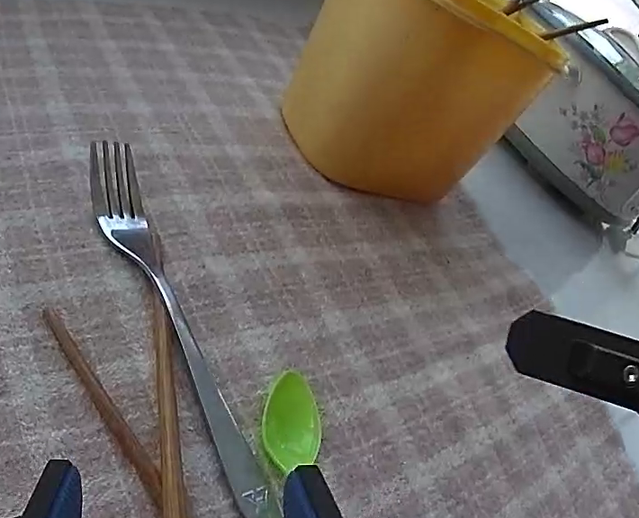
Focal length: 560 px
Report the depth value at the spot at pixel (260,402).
21.0 centimeters
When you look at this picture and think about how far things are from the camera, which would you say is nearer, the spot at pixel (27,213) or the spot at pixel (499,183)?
the spot at pixel (27,213)
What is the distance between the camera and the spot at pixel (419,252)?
34.0 centimeters
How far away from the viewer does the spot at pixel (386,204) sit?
35.5 centimeters
